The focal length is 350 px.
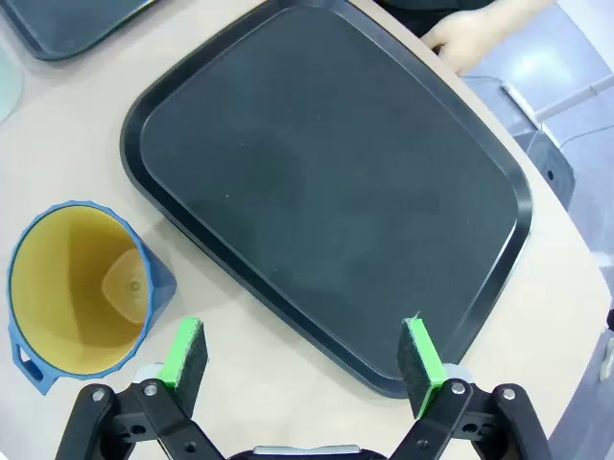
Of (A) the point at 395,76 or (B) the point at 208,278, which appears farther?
(A) the point at 395,76

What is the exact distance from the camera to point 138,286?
0.234 meters

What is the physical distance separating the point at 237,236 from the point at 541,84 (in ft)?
6.579

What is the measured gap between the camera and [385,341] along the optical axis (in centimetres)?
26.9

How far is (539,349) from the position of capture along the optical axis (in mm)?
315

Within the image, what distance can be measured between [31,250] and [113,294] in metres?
0.107

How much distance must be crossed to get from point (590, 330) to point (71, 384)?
1.921 feet

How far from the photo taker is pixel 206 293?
24.7 cm

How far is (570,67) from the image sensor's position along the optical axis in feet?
5.168

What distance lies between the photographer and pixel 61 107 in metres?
0.233

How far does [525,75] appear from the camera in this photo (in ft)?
4.761

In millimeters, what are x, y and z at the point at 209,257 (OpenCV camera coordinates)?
(-69, 13, 237)

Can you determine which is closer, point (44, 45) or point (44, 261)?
point (44, 261)

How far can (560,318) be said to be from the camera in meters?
0.327

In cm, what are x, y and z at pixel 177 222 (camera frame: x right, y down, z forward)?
(-9.1, -1.1, 23.3)

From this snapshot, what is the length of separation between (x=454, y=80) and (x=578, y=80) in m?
2.221

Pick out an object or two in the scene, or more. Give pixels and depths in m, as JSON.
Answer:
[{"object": "blue mug", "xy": [78, 288], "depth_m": 0.186}]
